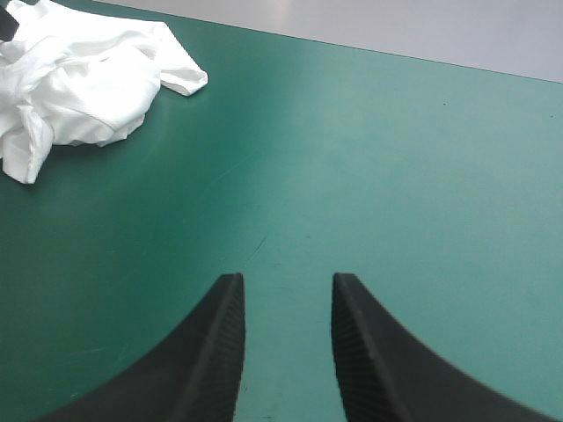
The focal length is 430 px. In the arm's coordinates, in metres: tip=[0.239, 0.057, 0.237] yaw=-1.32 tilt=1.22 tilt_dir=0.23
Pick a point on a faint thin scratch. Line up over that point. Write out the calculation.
Faint thin scratch: at (256, 251)
Going straight down, the gripper lands: below the image
Offset right in the image ≈ -0.010 m
Offset up in the image ≈ 0.153 m
Image right, in the arm's axes = (cos(yaw), sin(yaw)) = (cos(-1.32), sin(-1.32)) = (0.248, -0.969)
Image up, in the arm's axes = (-sin(yaw), cos(yaw)) = (0.969, 0.248)
Move = offset right · image right + offset up · image up = -0.010 · (0.248, -0.969) + 0.153 · (0.969, 0.248) = (0.146, 0.048) m
Goal = tip + move = (0.239, 0.057) + (0.146, 0.048) = (0.385, 0.105) m
Length of the move = √(0.146² + 0.048²) = 0.154 m
Lined up to begin with (within 0.02 m)? 0.154 ≥ 0.02, so no
